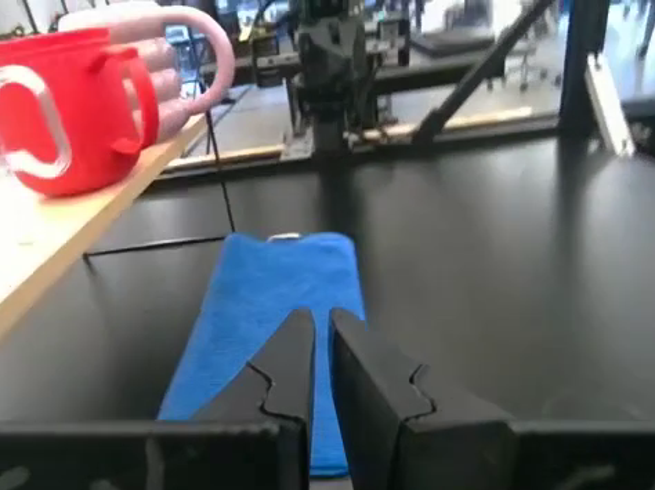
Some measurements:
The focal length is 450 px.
### For pointing straight at the red mug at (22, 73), is the needed shift up or down in the camera frame?
Up.

### Left/right offset of the red mug with respect to the end effector?
4.4 inches left.

### Estimate the distance from the camera to the red mug.
Around 6.9 inches.

